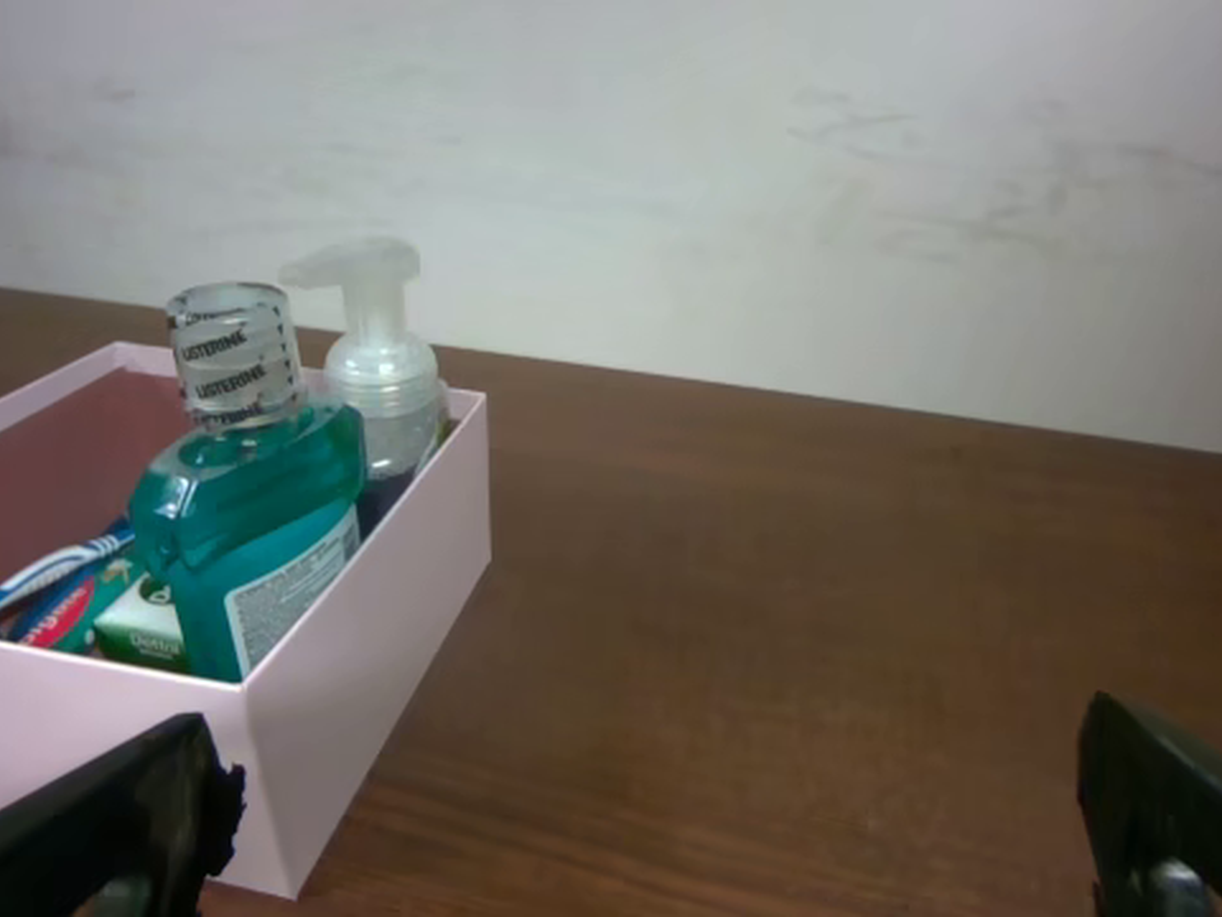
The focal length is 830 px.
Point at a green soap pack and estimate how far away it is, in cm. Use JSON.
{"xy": [141, 632], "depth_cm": 32.5}
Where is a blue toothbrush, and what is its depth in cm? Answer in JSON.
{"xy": [72, 559], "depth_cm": 36.2}
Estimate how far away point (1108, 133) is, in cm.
50.4
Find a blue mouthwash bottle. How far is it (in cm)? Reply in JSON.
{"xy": [243, 510], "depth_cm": 23.5}
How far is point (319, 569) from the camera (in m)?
0.261
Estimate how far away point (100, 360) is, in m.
0.395
